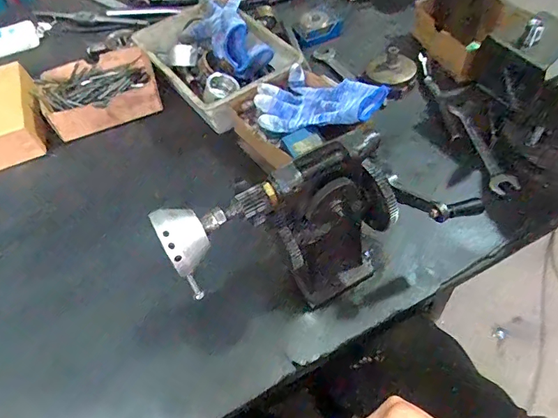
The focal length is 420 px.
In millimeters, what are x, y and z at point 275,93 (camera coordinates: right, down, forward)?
(-4, -158, 574)

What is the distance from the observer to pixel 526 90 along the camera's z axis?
0.499 meters

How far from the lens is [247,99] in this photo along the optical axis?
1.886 ft

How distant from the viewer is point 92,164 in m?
0.626

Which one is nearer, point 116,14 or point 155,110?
point 155,110

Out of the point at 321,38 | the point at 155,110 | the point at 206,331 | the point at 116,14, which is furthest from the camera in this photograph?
the point at 116,14

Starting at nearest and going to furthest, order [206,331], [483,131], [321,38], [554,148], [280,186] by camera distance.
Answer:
[280,186] → [206,331] → [554,148] → [483,131] → [321,38]

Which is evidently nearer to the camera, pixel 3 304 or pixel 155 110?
pixel 3 304

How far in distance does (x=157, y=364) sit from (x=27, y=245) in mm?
278

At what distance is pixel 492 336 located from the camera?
102.8 centimetres

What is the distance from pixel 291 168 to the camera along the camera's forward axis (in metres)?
0.336

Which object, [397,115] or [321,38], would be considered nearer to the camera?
[397,115]

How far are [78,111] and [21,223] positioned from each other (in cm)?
17.6

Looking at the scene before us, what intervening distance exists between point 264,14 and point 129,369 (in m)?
0.631

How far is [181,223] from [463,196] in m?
0.381

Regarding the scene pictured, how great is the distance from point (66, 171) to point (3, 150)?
8.4 cm

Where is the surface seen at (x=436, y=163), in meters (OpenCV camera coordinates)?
(0.210, -0.061, 0.562)

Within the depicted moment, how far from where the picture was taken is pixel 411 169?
56.3 cm

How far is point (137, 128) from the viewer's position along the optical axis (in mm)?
644

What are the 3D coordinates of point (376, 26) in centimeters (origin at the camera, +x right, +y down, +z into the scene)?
(18.1, -34.0, 78.8)

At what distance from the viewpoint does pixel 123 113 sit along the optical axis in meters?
0.629

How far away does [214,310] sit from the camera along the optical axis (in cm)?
45.0

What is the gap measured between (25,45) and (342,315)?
790 millimetres
